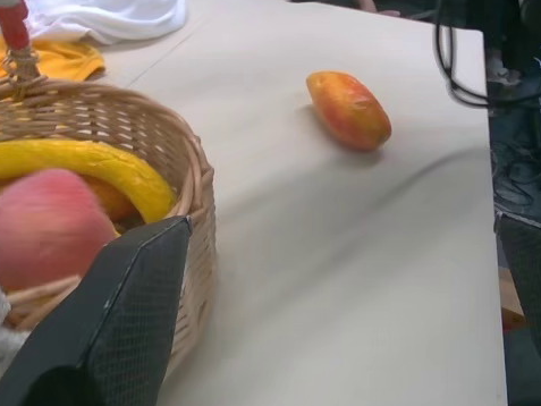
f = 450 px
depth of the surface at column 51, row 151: 29.0 cm
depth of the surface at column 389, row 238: 35.1 cm
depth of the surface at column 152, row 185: 28.2 cm
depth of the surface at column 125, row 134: 31.8 cm
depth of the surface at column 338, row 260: 33.2 cm
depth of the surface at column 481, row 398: 25.5 cm
